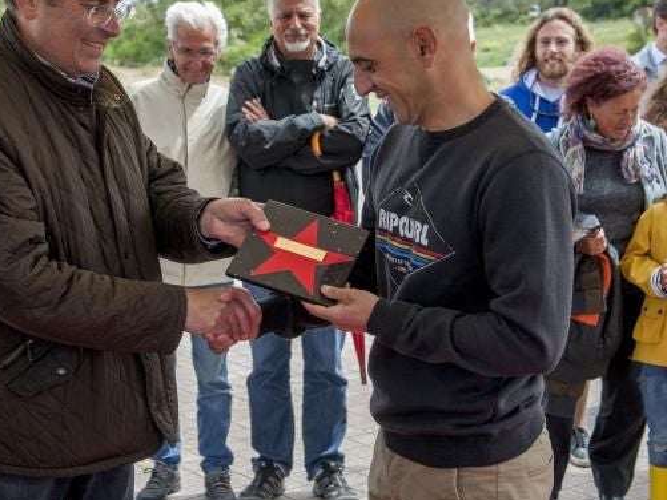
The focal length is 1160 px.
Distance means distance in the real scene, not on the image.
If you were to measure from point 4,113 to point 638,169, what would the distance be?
9.99 ft

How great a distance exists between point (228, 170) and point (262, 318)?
234 cm

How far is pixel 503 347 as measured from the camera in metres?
2.60

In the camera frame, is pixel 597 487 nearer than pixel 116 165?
No

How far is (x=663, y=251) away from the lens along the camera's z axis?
486 centimetres

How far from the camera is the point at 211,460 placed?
543cm

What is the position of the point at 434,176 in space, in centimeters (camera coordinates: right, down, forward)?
(24, -18, 277)

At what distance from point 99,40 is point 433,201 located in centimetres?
93

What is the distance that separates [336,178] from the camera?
17.8 ft

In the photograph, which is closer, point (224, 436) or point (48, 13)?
point (48, 13)

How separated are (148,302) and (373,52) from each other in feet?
2.63

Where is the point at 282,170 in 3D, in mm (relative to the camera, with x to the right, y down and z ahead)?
(-235, -367, 5392)

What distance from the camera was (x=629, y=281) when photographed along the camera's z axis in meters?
5.00

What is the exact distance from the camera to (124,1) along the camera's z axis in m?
3.02

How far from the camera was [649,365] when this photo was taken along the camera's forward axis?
4.98 metres

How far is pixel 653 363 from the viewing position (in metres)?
4.91

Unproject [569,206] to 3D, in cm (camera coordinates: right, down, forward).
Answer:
(54, -10, 269)

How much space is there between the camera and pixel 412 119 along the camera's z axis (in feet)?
9.28

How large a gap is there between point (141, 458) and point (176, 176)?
0.86m

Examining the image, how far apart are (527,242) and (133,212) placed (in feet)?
3.52

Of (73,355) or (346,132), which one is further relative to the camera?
(346,132)
